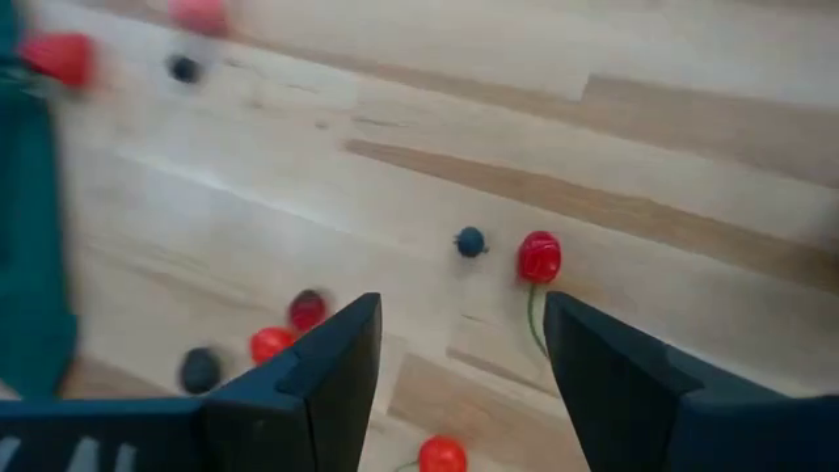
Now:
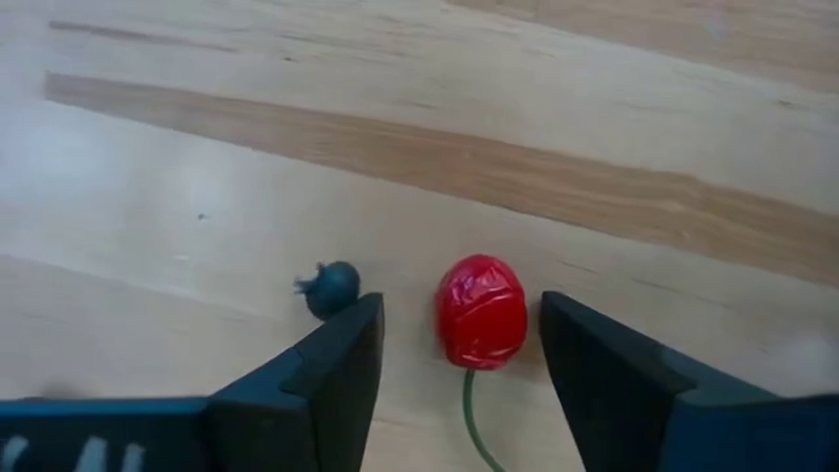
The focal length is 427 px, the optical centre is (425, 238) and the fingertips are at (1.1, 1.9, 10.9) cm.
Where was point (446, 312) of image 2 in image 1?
[522, 255]
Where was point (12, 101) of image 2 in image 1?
[330, 151]
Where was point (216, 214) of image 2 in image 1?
[416, 206]
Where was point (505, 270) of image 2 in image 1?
[552, 238]
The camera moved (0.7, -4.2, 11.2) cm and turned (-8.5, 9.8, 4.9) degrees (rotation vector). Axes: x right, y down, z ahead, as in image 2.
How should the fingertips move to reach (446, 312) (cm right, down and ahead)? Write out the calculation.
In image 1: (522, 255)
Lens distortion: small
With the camera's turn undone = (522, 255) rotated by (8.5, -9.8, -4.9) degrees = (446, 187)
Parallax in y = 187 − 312 = -125 px
Pixels from centre = 187 − 238 = -51 px
Depth = (focal length × move down − pixels from centre × move ahead) ÷ parallax = (427 × (-4.2) − (-51) × 11.2) ÷ (-125) = (-1793.4 − (-571.2)) ÷ (-125) = -1222.2 ÷ (-125) = 9.8 cm
Right of the camera = (x − centre x) × depth ÷ focal length = (446 − 425) × 9.8 ÷ 427 = 0.5 cm
Down from the camera = (y − centre y) × depth ÷ focal length = (312 − 238) × 9.8 ÷ 427 = 1.7 cm
From the fingertips = (right, down, depth) − fingertips = (0.5, 1.7, 9.8) − (1.1, 1.9, 10.9) = (-0.6, -0.2, -1.1) cm
Between the fingers? yes
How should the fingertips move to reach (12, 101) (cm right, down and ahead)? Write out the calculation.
In image 1: (330, 151)
Lens distortion: small
With the camera's turn undone = (330, 151) rotated by (8.5, -9.8, -4.9) degrees = (232, 88)
Parallax in x = 232 − 12 = 220 px
Pixels from centre = 232 − 425 = -193 px
Depth = (focal length × move right − pixels from centre × move ahead) ÷ parallax = (427 × 0.7 − (-193) × 11.2) ÷ 220 = (298.9 − (-2161.6)) ÷ 220 = 2460.5 ÷ 220 = 11.2 cm
Right of the camera ≈ -11.0 cm
Down from the camera ≈ -3.6 cm
From the fingertips = (right, down, depth) − fingertips = (-11.0, -3.6, 11.2) − (1.1, 1.9, 10.9) = (-12.1, -5.5, 0.3) cm
Between the fingers? no
